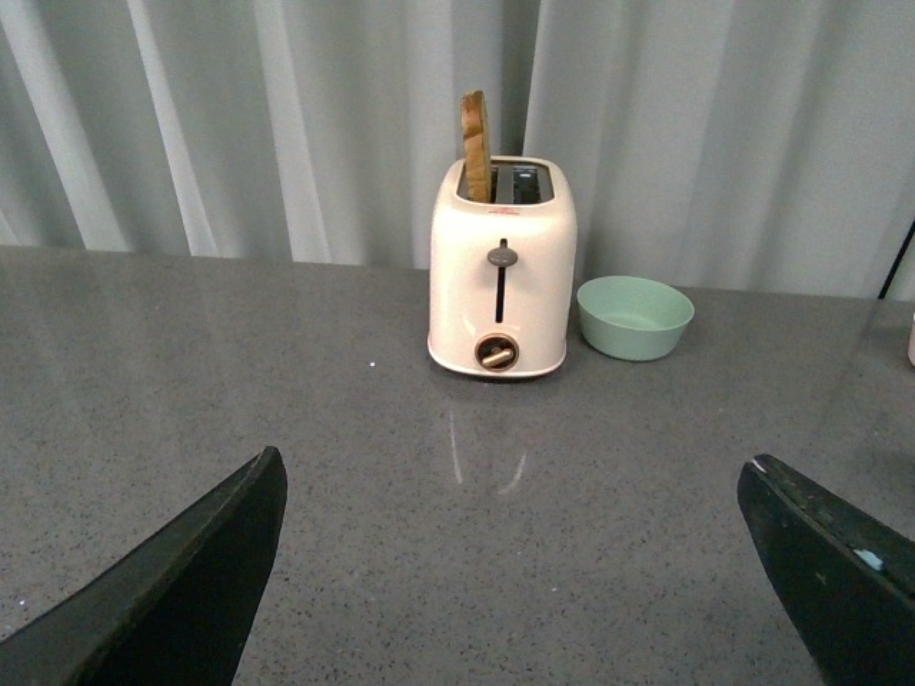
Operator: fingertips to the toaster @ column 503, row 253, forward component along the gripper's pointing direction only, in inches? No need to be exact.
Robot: Roughly 14in ahead of the tips.
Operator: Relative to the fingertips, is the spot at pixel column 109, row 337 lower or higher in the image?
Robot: In the image, the spot at pixel column 109, row 337 appears higher than the fingertips.
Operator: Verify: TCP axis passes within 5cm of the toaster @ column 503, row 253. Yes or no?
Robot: no
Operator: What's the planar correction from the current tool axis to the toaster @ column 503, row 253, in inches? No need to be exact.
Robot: It's 1in right and 4in down.
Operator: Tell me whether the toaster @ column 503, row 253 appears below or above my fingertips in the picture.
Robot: In the picture, the toaster @ column 503, row 253 is above the fingertips.
